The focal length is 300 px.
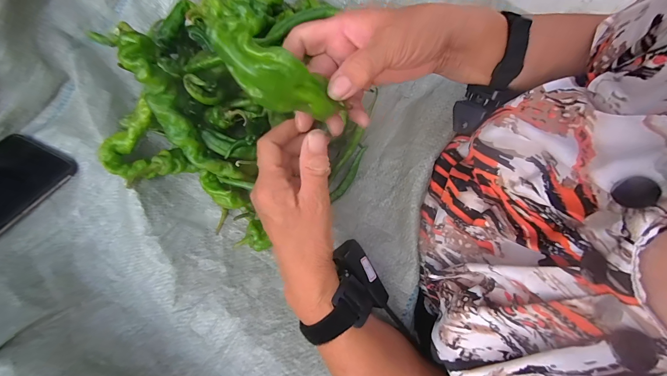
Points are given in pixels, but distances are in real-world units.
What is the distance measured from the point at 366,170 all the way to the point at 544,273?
0.747 feet

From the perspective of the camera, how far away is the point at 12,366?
251 millimetres

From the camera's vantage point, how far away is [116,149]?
311 millimetres

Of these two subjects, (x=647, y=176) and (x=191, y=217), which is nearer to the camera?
(x=647, y=176)

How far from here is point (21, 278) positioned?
0.991 ft

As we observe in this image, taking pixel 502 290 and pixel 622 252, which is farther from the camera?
pixel 502 290

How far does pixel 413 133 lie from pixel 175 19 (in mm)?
293

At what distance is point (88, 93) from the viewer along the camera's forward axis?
34.8cm

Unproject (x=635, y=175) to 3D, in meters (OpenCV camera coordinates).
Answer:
(0.159, -0.006, 0.156)

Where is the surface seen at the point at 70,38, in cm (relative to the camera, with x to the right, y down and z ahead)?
(-32.2, -18.2, 36.2)

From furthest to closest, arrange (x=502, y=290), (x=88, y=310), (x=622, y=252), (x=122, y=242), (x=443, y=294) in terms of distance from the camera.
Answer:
(x=122, y=242), (x=88, y=310), (x=443, y=294), (x=502, y=290), (x=622, y=252)

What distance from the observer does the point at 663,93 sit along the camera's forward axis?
0.572 feet

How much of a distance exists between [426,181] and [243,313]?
0.251 meters

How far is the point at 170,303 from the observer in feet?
1.071

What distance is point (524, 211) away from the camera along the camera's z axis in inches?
8.47

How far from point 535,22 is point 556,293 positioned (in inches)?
9.83

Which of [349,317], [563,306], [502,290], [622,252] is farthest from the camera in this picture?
[349,317]

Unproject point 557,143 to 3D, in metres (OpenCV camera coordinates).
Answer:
(0.151, -0.030, 0.200)

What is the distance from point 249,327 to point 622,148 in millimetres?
347

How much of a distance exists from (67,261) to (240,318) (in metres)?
0.208

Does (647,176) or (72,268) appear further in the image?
(72,268)

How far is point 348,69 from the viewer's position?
0.671 ft

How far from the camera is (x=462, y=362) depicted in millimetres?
228
